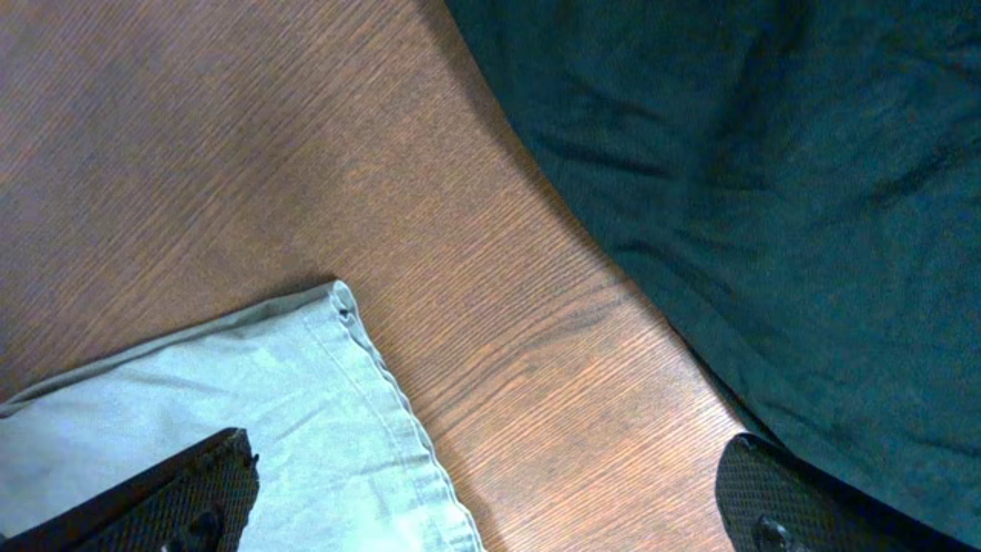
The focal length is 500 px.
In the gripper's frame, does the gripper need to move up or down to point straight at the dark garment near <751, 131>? Up.
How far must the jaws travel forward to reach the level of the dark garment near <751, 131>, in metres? 0.172 metres.
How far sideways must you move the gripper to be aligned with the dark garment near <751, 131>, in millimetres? 126 millimetres to the right.
